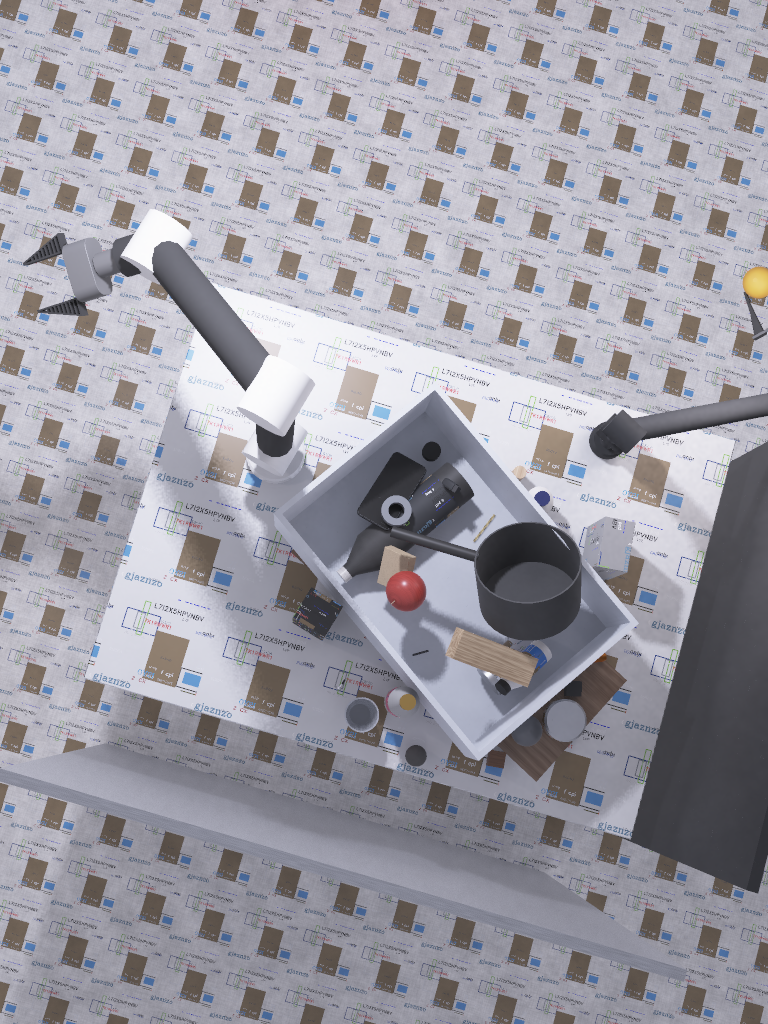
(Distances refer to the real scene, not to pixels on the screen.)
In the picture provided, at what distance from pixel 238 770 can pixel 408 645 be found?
3.163ft

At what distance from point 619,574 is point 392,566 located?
1.463 ft

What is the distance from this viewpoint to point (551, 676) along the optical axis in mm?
2999

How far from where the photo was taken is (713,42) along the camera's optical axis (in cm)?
411.4

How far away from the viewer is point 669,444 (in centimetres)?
310.0

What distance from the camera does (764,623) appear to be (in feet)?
8.963

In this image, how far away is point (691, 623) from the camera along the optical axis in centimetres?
326.0

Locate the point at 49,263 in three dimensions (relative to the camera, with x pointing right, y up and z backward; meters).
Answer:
(-0.878, 0.652, -3.923)

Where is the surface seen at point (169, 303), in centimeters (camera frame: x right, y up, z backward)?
(-56.4, 54.8, -392.9)

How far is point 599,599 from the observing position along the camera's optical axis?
9.561ft

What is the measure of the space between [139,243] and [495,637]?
1.058m

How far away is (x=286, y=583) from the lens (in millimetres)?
3015

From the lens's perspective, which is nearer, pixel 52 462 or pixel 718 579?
pixel 718 579

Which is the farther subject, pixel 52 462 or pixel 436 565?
pixel 52 462

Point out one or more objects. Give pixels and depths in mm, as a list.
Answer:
- bottle (402, 702): 2770 mm
- phone (390, 484): 2975 mm

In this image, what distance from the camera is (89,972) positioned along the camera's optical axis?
3706 mm

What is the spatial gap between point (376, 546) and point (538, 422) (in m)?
0.443

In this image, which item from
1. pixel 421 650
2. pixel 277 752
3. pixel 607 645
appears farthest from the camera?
pixel 277 752
